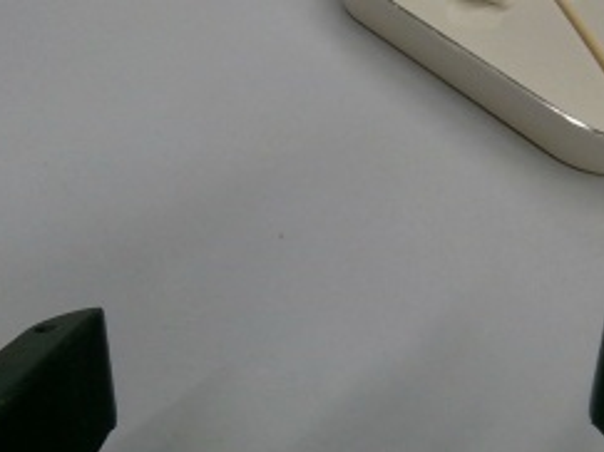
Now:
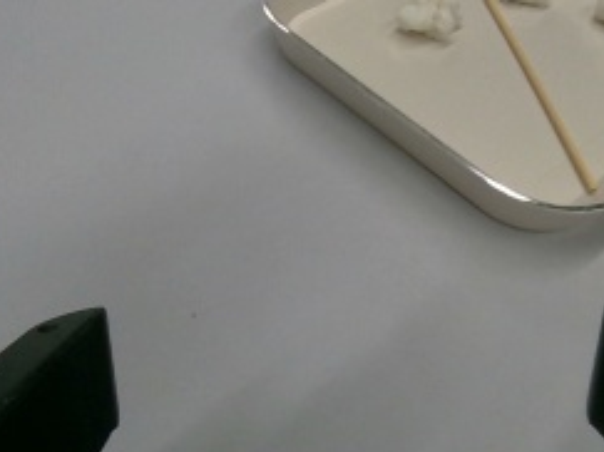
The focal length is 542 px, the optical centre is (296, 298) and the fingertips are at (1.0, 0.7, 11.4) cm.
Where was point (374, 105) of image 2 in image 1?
[448, 49]
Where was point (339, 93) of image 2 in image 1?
[408, 43]
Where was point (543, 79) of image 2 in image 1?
[597, 43]
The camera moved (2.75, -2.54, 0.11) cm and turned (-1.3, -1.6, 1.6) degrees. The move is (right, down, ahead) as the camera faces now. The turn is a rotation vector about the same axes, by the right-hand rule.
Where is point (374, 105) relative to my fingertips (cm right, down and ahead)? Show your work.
Same point in image 1: (448, 49)
Lens distortion: small
Without the rotation = (448, 49) rotated by (1.3, 1.6, -1.6) degrees = (459, 27)
Shift in x = 459 − 374 = 85 px
Pixels from centre = 459 − 296 = 163 px
Depth = (focal length × move right − pixels from centre × move ahead) / shift = (542 × 2.75 − 163 × 0.11) / 85 = (1490.5 − 17.93) / 85 = 1472.57 / 85 = 17.3 cm
Right of the camera = (x − centre x) × depth / focal length = (374 − 296) × 17.3 / 542 = 2.5 cm
Down from the camera = (y − centre y) × depth / focal length = (105 − 298) × 17.3 / 542 = -6.2 cm
From the fingertips = (right, down, depth) − fingertips = (2.5, -6.2, 17.3) − (1.0, 0.7, 11.4) = (1.5, -6.9, 5.9) cm
Would closing now pinch that exact spot? no
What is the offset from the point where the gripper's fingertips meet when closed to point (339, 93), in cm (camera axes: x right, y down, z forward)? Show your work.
Same point in image 1: (408, 43)
Lens distortion: small
Without the rotation = (408, 43) rotated by (1.3, 1.6, -1.6) degrees = (418, 23)
Shift in x = 418 − 339 = 79 px
Pixels from centre = 418 − 296 = 122 px
Depth = (focal length × move right − pixels from centre × move ahead) / shift = (542 × 2.75 − 122 × 0.11) / 79 = (1490.5 − 13.42) / 79 = 1477.08 / 79 = 18.7 cm
Right of the camera = (x − centre x) × depth / focal length = (339 − 296) × 18.7 / 542 = 1.5 cm
Down from the camera = (y − centre y) × depth / focal length = (93 − 298) × 18.7 / 542 = -7.1 cm
From the fingertips = (right, down, depth) − fingertips = (1.5, -7.1, 18.7) − (1.0, 0.7, 11.4) = (0.5, -7.8, 7.3) cm
Would closing now pinch that exact spot? no
